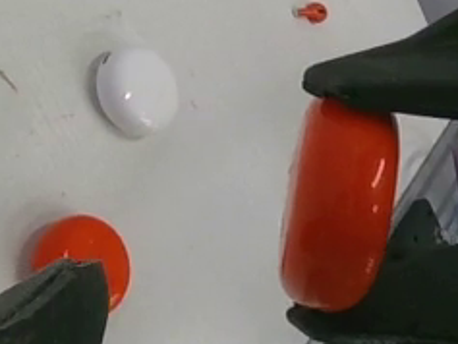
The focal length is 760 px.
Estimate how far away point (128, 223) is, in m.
0.39
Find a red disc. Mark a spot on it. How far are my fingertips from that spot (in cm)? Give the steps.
Where the fingertips would meet: at (279, 273), depth ≈ 14.9 cm
Red disc: at (82, 236), depth ≈ 34.4 cm
Ahead = object depth - fingertip depth = 34.4 - 14.9 = 19.5 cm
Right of the fingertips ≈ -9.0 cm
Down from the fingertips ≈ 0.7 cm
Total distance = sqrt(ahead^2 + right^2 + down^2) = sqrt(19.5^2 + (-9.0)^2 + 0.7^2) = 21.5 cm
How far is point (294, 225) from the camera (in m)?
0.15
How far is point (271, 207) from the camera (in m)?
0.49
